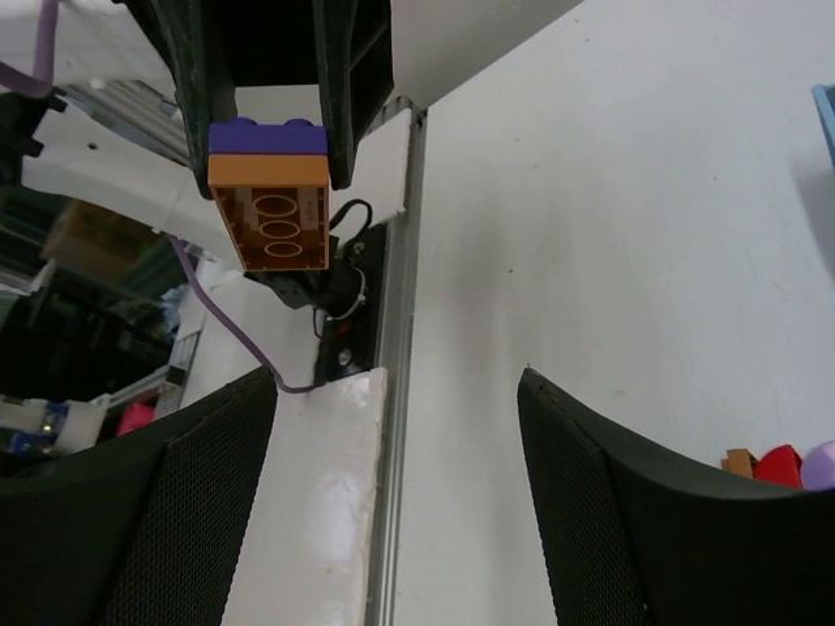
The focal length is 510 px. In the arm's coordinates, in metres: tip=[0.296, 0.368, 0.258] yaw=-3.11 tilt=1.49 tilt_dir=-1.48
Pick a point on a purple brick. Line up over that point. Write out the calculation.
Purple brick: at (239, 136)
Where the gripper would land: (666, 519)
Error right in the image ≈ -0.003 m
Error up in the image ≈ 0.050 m
Image right, in the arm's axes = (cos(yaw), sin(yaw)) = (cos(-3.11), sin(-3.11)) = (-1.000, -0.032)
Image up, in the arm's axes = (-sin(yaw), cos(yaw)) = (0.032, -1.000)
Move = error right × image right + error up × image up = -0.003 × (-1.000, -0.032) + 0.050 × (0.032, -1.000) = (0.005, -0.050) m
Goal = tip + move = (0.296, 0.368) + (0.005, -0.050) = (0.301, 0.318) m
Length of the move = √(0.005² + (-0.050)²) = 0.050 m
Lined up already (within 0.02 m)? 0.050 ≥ 0.02, so no
